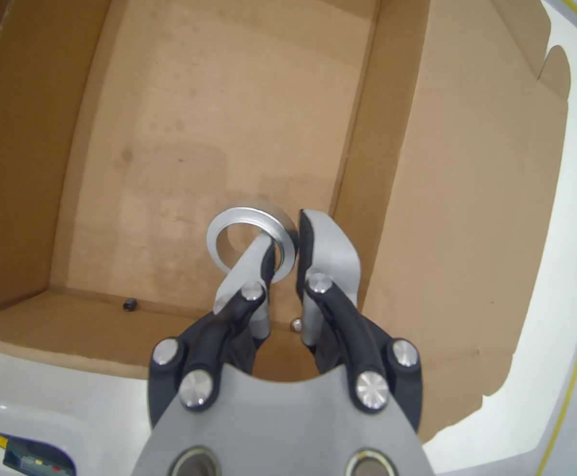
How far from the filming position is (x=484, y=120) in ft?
0.557

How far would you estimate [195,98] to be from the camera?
16.4cm

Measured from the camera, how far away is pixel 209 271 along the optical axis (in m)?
0.181

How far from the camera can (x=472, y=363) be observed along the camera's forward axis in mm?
230

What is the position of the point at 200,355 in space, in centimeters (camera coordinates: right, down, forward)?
(-2.5, 3.4, 6.5)

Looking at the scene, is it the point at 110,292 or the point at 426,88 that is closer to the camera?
the point at 426,88

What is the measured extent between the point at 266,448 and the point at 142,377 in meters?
0.102

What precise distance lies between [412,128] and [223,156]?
0.129 metres

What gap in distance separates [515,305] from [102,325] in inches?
15.34

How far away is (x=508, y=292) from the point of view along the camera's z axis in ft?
0.796

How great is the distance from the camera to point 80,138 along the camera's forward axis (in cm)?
15.2

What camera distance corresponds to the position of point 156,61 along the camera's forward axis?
15.6 cm

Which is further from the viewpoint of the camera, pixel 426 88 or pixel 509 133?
pixel 509 133

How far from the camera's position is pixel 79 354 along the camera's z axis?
112 mm

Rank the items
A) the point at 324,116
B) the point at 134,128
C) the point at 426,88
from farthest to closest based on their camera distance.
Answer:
1. the point at 324,116
2. the point at 134,128
3. the point at 426,88

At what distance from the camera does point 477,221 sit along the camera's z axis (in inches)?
7.40

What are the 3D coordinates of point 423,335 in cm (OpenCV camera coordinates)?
(10.2, 7.4, 17.3)

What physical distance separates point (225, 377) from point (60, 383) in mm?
208

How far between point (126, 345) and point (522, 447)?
20.56 inches

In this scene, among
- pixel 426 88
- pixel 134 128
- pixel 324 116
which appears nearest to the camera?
pixel 426 88

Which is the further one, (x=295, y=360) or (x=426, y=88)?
(x=295, y=360)

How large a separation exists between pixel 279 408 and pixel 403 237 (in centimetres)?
11.9

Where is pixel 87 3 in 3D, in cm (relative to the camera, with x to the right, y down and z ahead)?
(-12.9, -15.0, 12.5)
